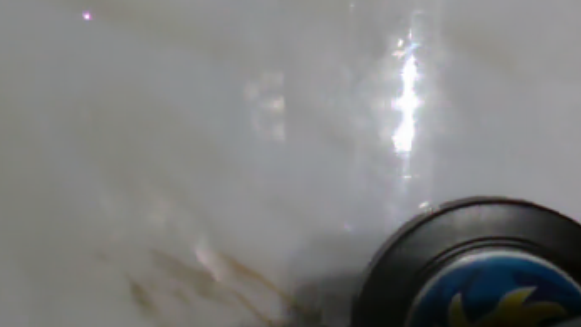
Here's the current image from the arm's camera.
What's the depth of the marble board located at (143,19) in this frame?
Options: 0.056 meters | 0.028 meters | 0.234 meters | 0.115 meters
0.234 meters
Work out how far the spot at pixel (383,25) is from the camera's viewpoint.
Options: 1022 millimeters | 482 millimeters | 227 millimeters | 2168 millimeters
227 millimeters
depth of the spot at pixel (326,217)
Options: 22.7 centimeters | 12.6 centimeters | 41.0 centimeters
22.7 centimeters
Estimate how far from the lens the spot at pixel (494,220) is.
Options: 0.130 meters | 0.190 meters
0.190 meters
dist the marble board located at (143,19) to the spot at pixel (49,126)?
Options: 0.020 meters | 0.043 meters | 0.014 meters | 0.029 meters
0.043 meters
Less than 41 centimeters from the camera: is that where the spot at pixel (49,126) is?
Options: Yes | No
Yes
